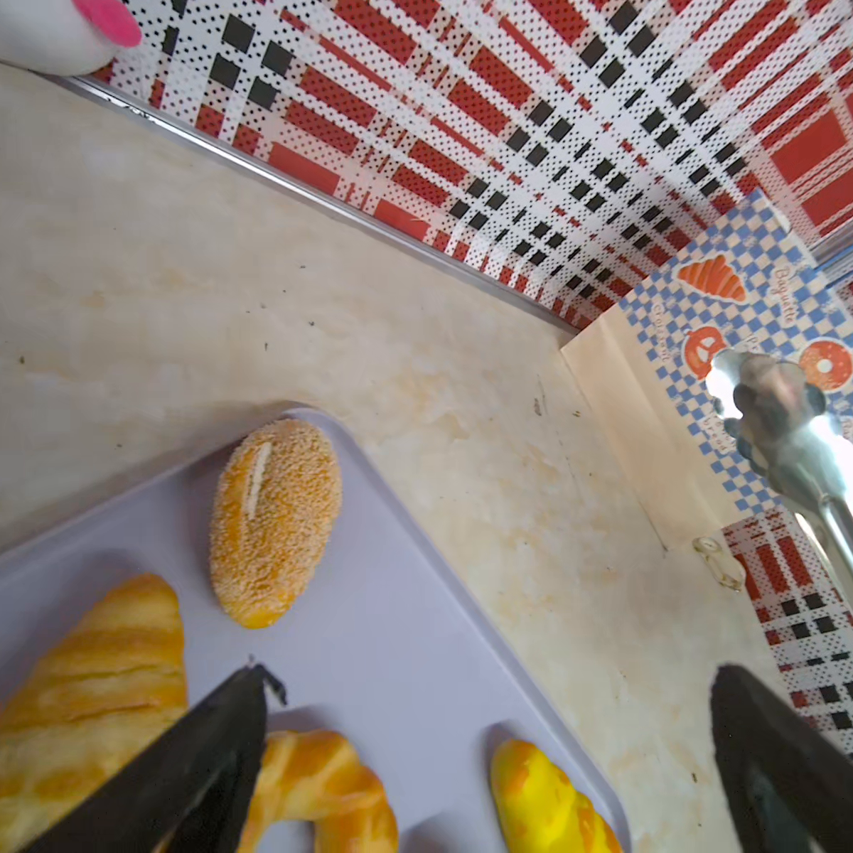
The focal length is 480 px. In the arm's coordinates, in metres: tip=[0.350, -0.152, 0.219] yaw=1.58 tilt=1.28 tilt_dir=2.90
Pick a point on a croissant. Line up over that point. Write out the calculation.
Croissant: pixel (98, 700)
Spot straight below the gripper: (189, 800)
Gap right in the image ≈ -0.052 m
Gap up in the image ≈ 0.021 m
Image right, in the arm's axes = (cos(yaw), sin(yaw)) = (cos(1.58), sin(1.58)) = (-0.009, 1.000)
Image up, in the arm's axes = (-sin(yaw), cos(yaw)) = (-1.000, -0.009)
Move = gap right * image right + gap up * image up = -0.052 * (-0.009, 1.000) + 0.021 * (-1.000, -0.009) = (-0.021, -0.052) m
Goal = tip + move = (0.350, -0.152) + (-0.021, -0.052) = (0.329, -0.204) m
Length of the move = sqrt((-0.021)^2 + (-0.052)^2) = 0.056 m
Lined up before moving (within 0.02 m)? 0.056 >= 0.02, so no
